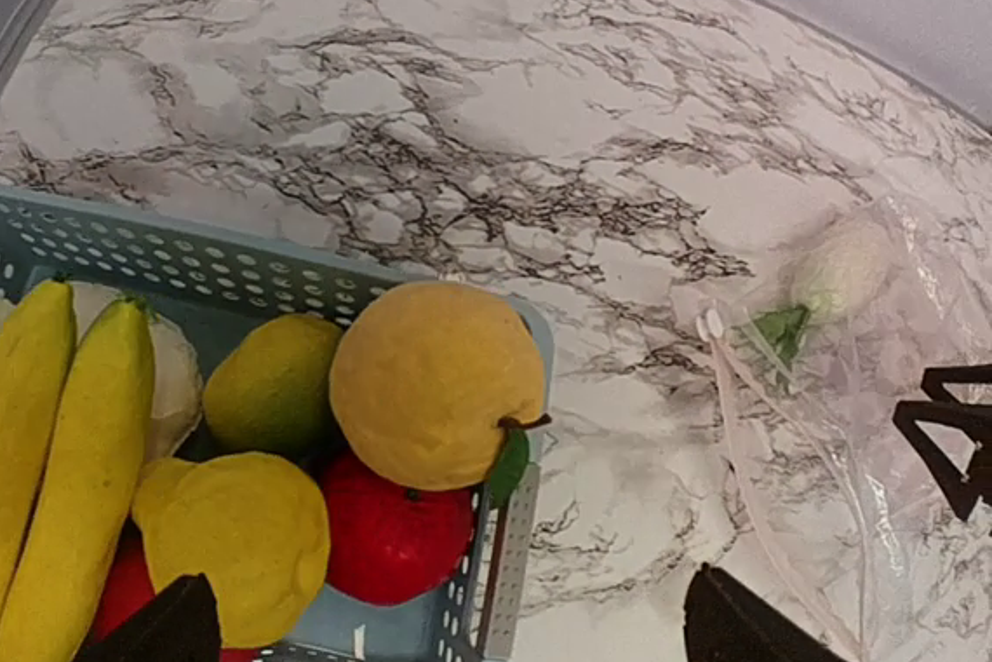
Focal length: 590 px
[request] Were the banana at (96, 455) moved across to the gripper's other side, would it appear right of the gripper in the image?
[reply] Yes.
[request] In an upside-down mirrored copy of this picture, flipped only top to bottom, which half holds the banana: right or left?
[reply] Left.
